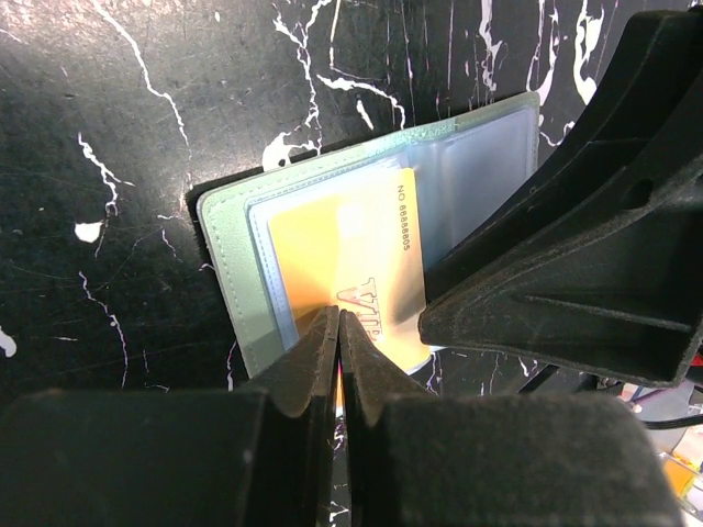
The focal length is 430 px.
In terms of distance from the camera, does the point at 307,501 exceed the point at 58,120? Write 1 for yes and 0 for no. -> 0
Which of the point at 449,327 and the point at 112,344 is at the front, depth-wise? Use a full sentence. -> Checking the point at 449,327 against the point at 112,344, the one with less depth is the point at 112,344.
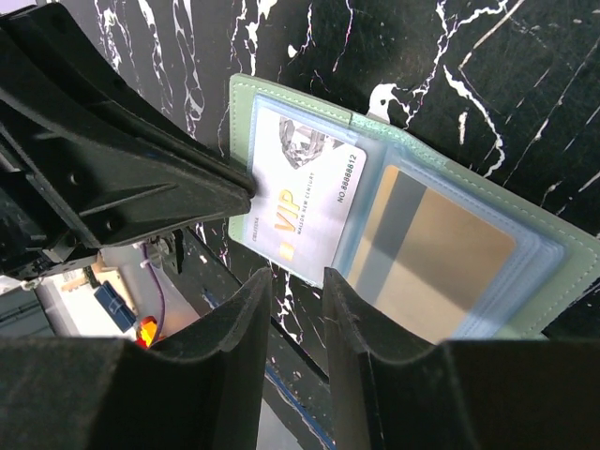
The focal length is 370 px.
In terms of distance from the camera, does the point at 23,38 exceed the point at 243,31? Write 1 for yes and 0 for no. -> 0
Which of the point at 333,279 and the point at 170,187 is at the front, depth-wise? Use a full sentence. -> Checking the point at 333,279 against the point at 170,187, the one with less depth is the point at 333,279.
